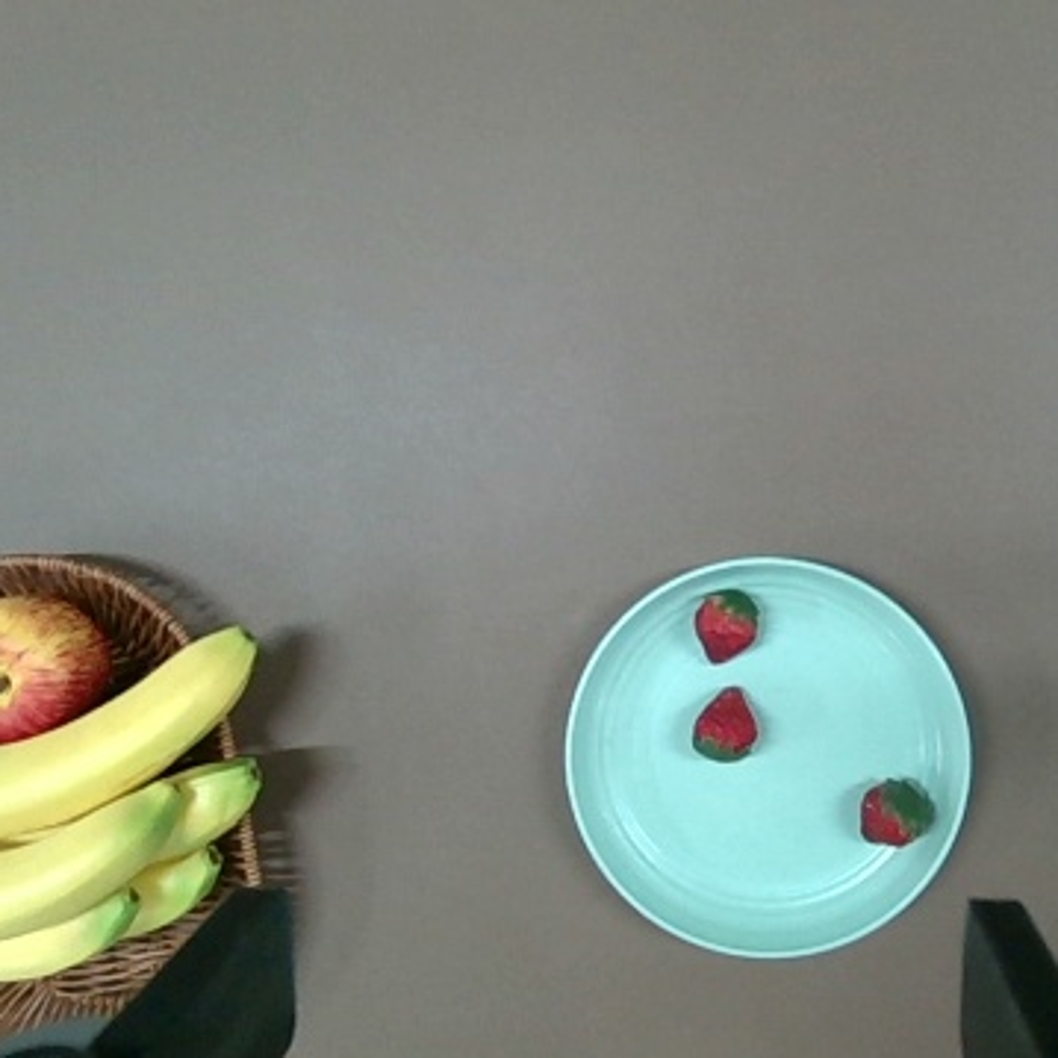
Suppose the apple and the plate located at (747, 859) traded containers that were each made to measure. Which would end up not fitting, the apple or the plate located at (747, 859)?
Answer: The plate.
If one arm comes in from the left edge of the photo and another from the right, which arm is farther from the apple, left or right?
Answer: Right.
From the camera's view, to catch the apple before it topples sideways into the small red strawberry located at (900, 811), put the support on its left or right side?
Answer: Right.
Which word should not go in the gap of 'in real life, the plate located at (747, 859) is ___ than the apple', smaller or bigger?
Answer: Smaller.
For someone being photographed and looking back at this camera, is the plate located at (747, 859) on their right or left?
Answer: Left.
